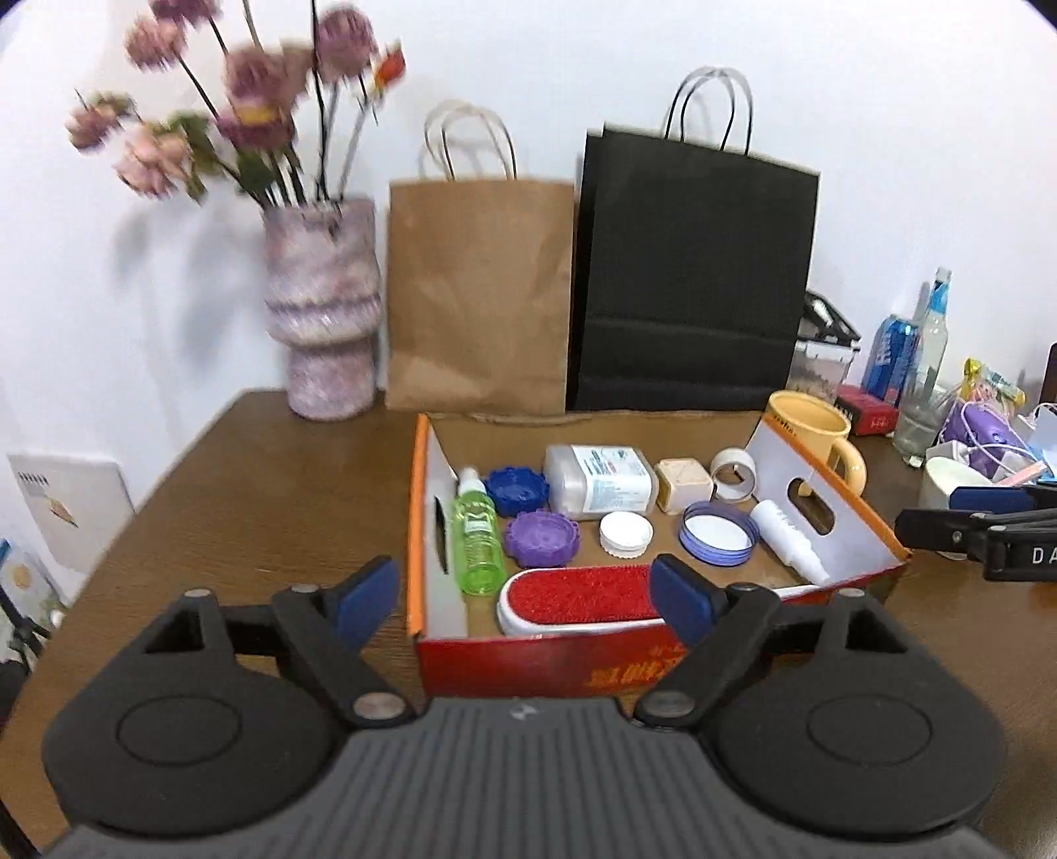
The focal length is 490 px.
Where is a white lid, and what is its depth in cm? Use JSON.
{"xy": [625, 532], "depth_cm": 36.8}
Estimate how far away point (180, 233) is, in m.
0.505
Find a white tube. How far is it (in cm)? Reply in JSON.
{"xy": [789, 532], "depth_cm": 35.5}
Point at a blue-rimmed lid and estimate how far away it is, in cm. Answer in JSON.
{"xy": [719, 532], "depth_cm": 38.8}
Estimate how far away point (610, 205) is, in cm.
44.0
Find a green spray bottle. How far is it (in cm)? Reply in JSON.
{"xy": [476, 536], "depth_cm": 33.2}
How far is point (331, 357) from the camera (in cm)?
50.0
